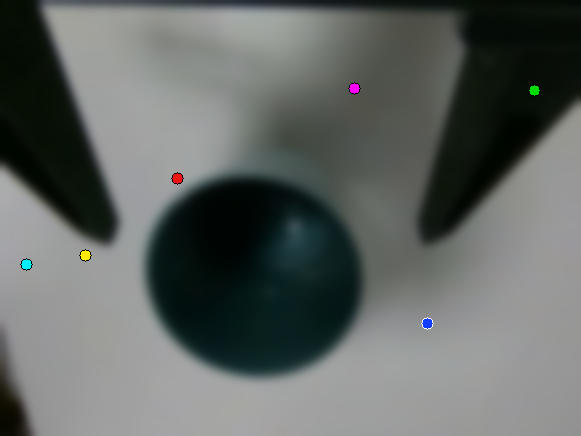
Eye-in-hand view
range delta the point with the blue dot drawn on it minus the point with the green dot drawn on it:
0.183 meters.
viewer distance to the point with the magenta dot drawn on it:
0.213 meters.
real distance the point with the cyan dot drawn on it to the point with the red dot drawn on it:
0.122 meters.
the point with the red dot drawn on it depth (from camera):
0.236 meters.
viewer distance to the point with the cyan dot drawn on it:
0.261 meters.
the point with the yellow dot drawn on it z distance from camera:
0.256 meters.
